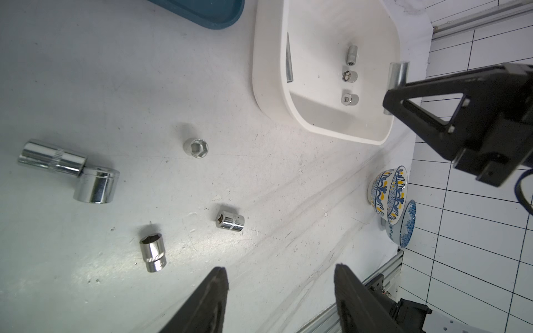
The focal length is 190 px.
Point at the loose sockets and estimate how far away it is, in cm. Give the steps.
Pixel: (230, 220)
Endpoints: (216, 217), (244, 224)
Size in the image = √((244 − 216)² + (224 − 217)²) = 29 px
Physical size ≈ 3.1 cm
Distance from the camera = focal length × physical size / size in the image = 190 × 3.1 / 29 = 20.3 cm
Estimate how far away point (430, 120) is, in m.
0.15
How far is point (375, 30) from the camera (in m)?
0.27
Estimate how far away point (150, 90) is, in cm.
14.6
